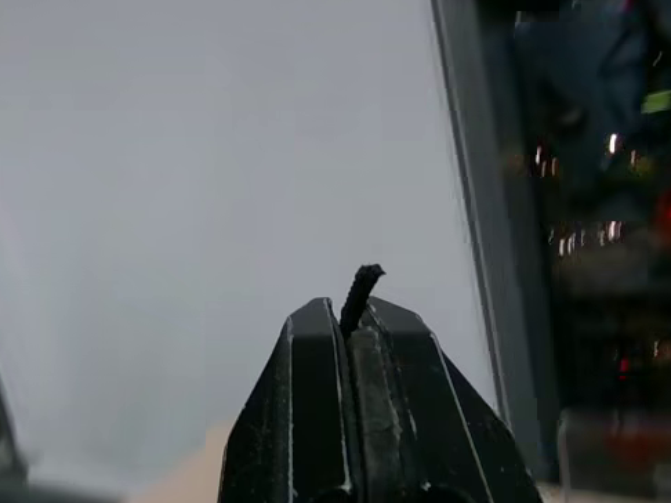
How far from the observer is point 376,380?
0.231ft

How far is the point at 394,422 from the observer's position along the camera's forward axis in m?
0.064

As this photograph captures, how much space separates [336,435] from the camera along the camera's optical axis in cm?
6.2

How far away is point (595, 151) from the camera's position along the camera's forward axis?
879mm

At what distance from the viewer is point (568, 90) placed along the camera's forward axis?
86.3 cm

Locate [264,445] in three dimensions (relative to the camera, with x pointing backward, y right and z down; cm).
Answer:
(-6.3, -0.8, 2.3)

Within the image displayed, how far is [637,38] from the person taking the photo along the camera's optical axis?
0.851 m

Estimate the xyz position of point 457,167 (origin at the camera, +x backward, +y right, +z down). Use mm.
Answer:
(-805, 175, -120)

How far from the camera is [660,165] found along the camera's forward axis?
877 millimetres

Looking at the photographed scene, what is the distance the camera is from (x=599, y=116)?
2.865ft

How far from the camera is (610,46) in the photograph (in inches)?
33.62

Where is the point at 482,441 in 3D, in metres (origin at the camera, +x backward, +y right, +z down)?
(-0.064, 0.017, 0.022)
